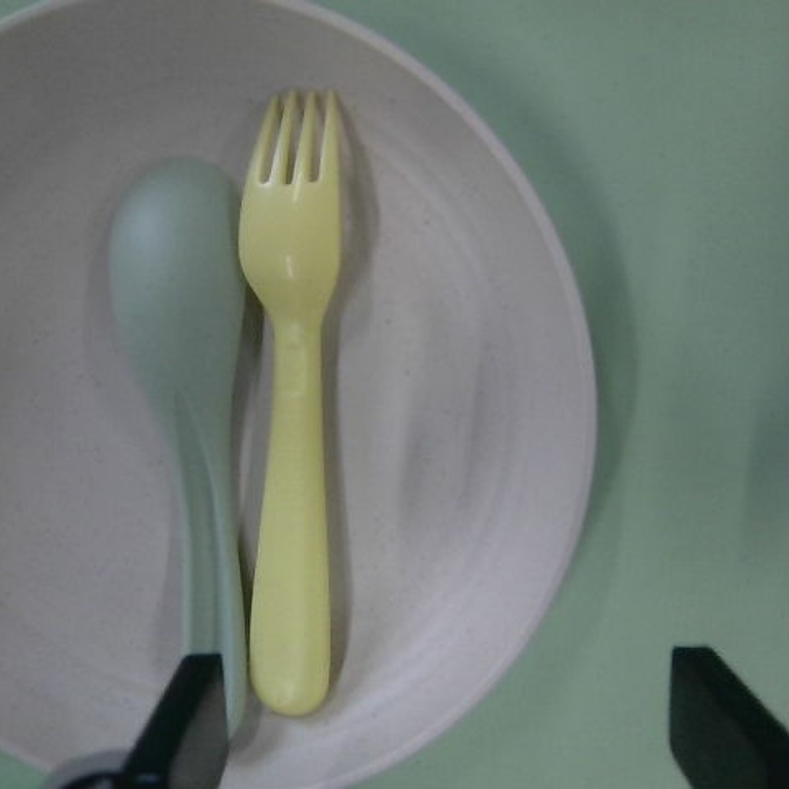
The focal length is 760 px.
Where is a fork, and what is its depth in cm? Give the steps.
Pixel: (290, 234)
Edge pixels: (290, 91), (290, 714)
Apparent size = 714 - 91 = 623 px
Real size ≈ 16.0 cm
Depth = focal length · real size / apparent size = 760 · 16.0 / 623 = 19.5 cm
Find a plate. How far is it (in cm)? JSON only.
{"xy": [18, 562], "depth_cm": 21.6}
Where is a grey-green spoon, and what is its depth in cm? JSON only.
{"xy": [176, 283], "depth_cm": 19.1}
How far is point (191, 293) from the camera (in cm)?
19.1
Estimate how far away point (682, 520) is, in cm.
19.8
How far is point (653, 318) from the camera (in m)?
0.193
